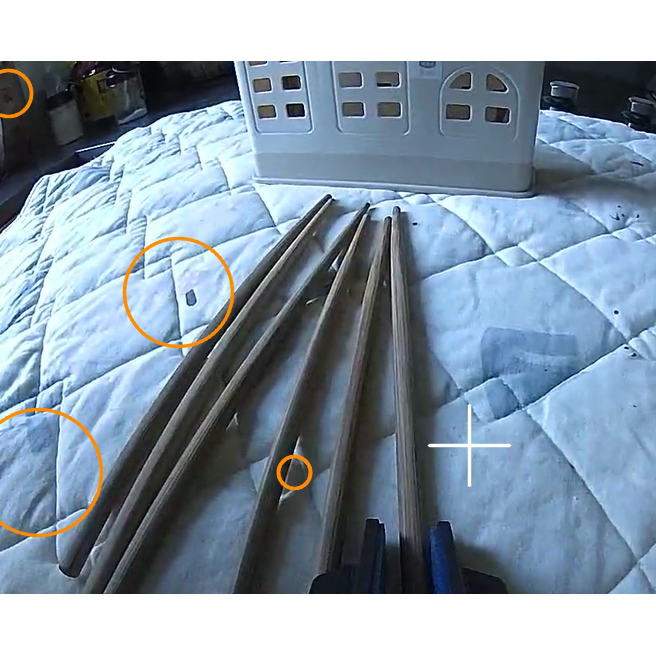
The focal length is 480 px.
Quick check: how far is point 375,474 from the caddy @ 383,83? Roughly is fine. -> approx. 22 cm
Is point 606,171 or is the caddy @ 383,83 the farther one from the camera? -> point 606,171
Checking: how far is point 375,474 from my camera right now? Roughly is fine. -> approx. 14 cm
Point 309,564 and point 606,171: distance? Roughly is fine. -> approx. 33 cm
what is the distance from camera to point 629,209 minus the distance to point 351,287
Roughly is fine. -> approx. 4 cm
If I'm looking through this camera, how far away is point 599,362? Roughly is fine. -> approx. 16 cm
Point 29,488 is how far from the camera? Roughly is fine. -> approx. 15 cm
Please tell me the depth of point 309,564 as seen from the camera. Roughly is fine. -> approx. 12 cm
